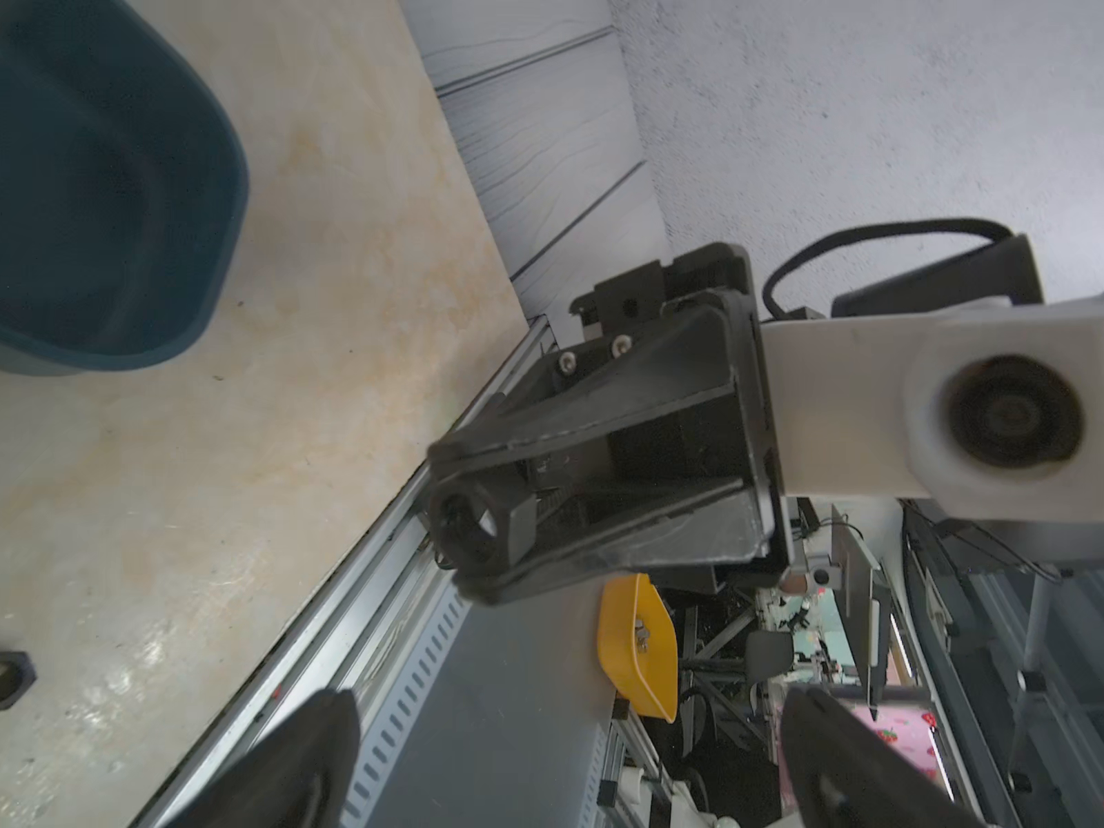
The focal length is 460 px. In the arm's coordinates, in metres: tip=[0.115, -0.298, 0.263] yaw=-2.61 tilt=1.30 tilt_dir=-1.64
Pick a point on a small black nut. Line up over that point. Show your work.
Small black nut: at (18, 677)
Going straight down, the gripper lands at: (30, 691)
Gap right in the picture ≈ -0.009 m
Gap up in the picture ≈ 0.005 m
Picture right, in the arm's axes = (cos(yaw), sin(yaw)) = (cos(-2.61), sin(-2.61)) = (-0.862, -0.507)
Picture up, in the arm's axes = (-sin(yaw), cos(yaw)) = (0.507, -0.862)
Move = gap right · picture right + gap up · picture up = -0.009 · (-0.862, -0.507) + 0.005 · (0.507, -0.862) = (0.010, 0.000) m
Goal = tip + move = (0.115, -0.298) + (0.010, 0.000) = (0.125, -0.298) m
Distance to move = √(0.010² + 0.000²) = 0.010 m
Already lined up (within 0.02 m)? 0.010 < 0.02, so yes
